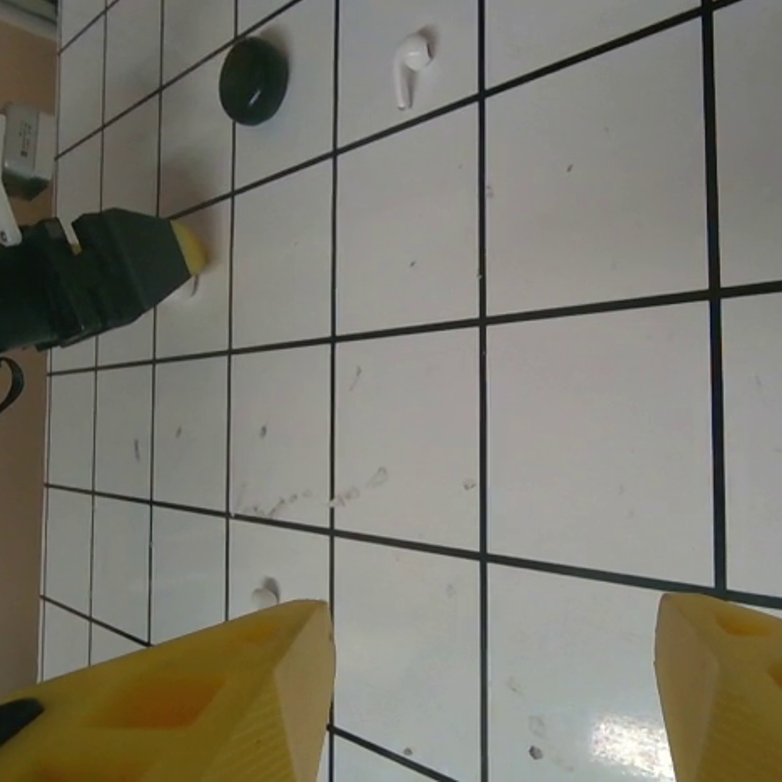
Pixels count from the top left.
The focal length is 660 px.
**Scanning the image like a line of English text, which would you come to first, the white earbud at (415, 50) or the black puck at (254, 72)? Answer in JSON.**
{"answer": "the black puck"}

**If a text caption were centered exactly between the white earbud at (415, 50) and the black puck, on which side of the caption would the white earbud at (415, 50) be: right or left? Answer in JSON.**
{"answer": "right"}

